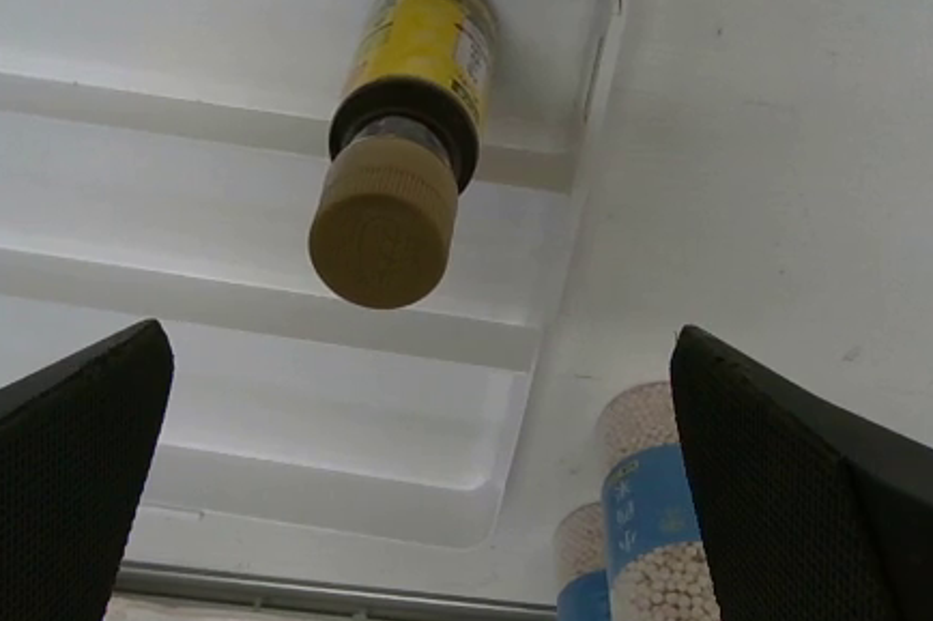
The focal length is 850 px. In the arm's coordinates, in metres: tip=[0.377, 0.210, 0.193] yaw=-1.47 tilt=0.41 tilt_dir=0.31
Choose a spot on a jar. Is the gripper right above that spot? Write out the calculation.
Jar: at (665, 613)
Going straight down, the gripper lands at: (432, 282)
Error right in the picture ~ 0.070 m
Error up in the picture ~ -0.151 m
Picture right, in the arm's axes = (cos(yaw), sin(yaw)) = (cos(-1.47), sin(-1.47)) = (0.101, -0.995)
Picture up, in the arm's axes = (-sin(yaw), cos(yaw)) = (0.995, 0.101)
Move = error right * picture right + error up * picture up = 0.070 * (0.101, -0.995) + (-0.151) * (0.995, 0.101) = (-0.143, -0.085) m
Target = tip + move = (0.377, 0.210) + (-0.143, -0.085) = (0.234, 0.125) m
Length of the move = sqrt((-0.143)**2 + (-0.085)**2) = 0.166 m
Lined up (within 0.02 m)? 0.166 >= 0.02, so no
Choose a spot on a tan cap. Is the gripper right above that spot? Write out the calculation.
Tan cap: at (390, 203)
Going straight down, the gripper lands at: (432, 282)
Error right in the picture ~ -0.008 m
Error up in the picture ~ 0.017 m
Picture right, in the arm's axes = (cos(yaw), sin(yaw)) = (cos(-1.47), sin(-1.47)) = (0.101, -0.995)
Picture up, in the arm's axes = (-sin(yaw), cos(yaw)) = (0.995, 0.101)
Move = error right * picture right + error up * picture up = -0.008 * (0.101, -0.995) + 0.017 * (0.995, 0.101) = (0.016, 0.010) m
Target = tip + move = (0.377, 0.210) + (0.016, 0.010) = (0.393, 0.220) m
Length of the move = sqrt(0.016**2 + 0.010**2) = 0.019 m
Lined up (within 0.02 m)? 0.019 < 0.02, so yes
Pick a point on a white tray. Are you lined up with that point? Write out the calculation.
White tray: at (69, 74)
Going straight down, the gripper lands at: (432, 282)
Error right in the picture ~ -0.154 m
Error up in the picture ~ -0.005 m (as if seen from straight overhead; perspective puts the point's pixel above the landing spot)
Picture right, in the arm's axes = (cos(yaw), sin(yaw)) = (cos(-1.47), sin(-1.47)) = (0.101, -0.995)
Picture up, in the arm's axes = (-sin(yaw), cos(yaw)) = (0.995, 0.101)
Move = error right * picture right + error up * picture up = -0.154 * (0.101, -0.995) + (-0.005) * (0.995, 0.101) = (-0.021, 0.153) m
Target = tip + move = (0.377, 0.210) + (-0.021, 0.153) = (0.356, 0.363) m
Length of the move = sqrt((-0.021)**2 + 0.153**2) = 0.154 m
Lined up (within 0.02 m)? 0.154 >= 0.02, so no
